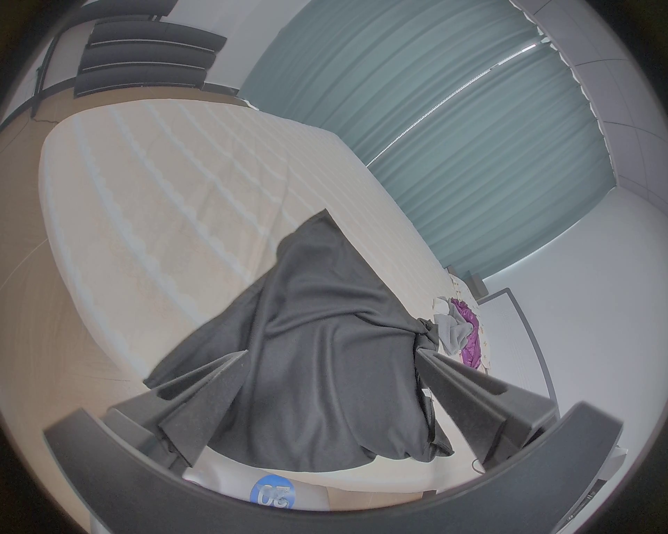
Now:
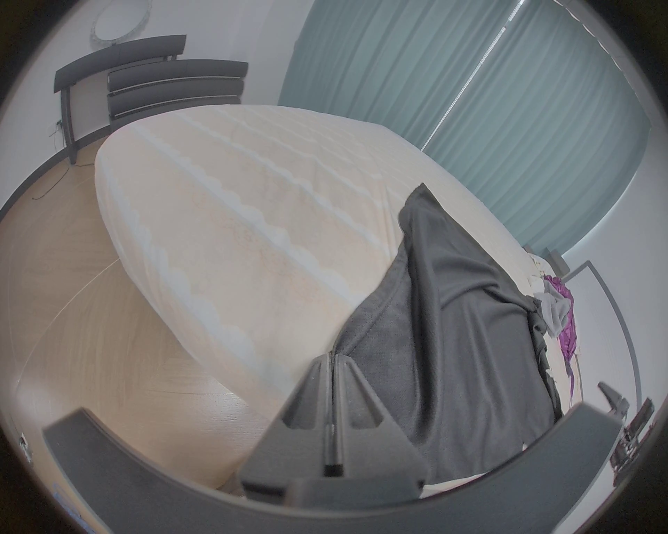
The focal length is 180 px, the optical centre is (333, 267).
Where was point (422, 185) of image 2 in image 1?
[324, 210]
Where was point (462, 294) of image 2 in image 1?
[320, 320]
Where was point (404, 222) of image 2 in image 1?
[281, 250]
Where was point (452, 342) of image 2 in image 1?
[287, 362]
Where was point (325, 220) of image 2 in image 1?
[196, 249]
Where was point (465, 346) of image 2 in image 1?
[302, 366]
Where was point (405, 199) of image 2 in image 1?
[299, 223]
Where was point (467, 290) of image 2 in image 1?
[329, 316]
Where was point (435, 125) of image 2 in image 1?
[387, 143]
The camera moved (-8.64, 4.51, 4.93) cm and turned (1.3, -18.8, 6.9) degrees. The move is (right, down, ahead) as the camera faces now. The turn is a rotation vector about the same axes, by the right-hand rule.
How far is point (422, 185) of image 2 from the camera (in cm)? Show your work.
Match in image 1: (324, 210)
Lens distortion: too large to triangulate
Depth by eye: about 32.6 cm
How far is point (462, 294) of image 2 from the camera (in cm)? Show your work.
Match in image 1: (320, 320)
Lens distortion: too large to triangulate
Depth by eye: about 18.9 cm
